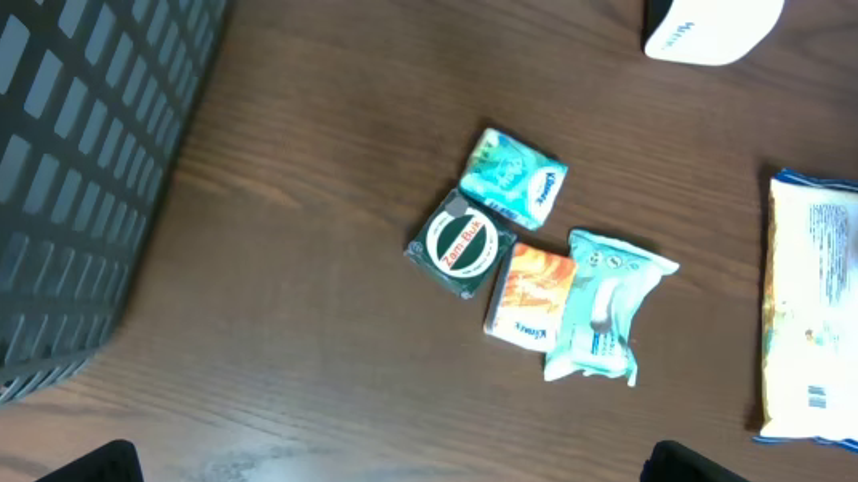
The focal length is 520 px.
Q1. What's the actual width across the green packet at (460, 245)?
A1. 0.063 m.

